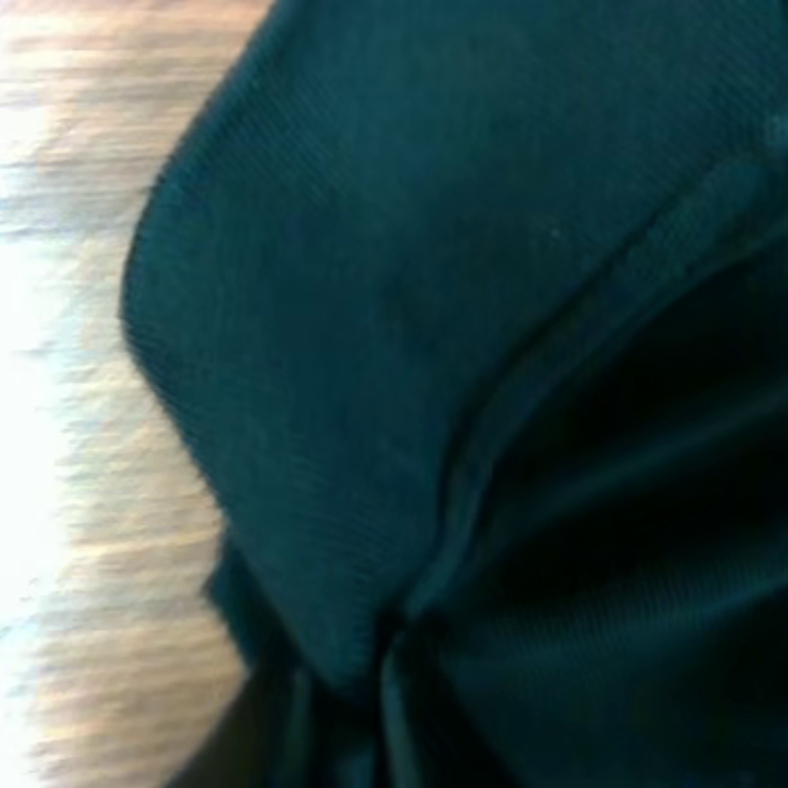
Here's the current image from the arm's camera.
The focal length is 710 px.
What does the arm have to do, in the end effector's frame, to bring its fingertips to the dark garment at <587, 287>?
Right 3.5 cm, up 4.1 cm and forward 2.8 cm

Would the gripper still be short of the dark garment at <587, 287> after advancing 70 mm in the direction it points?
Nope

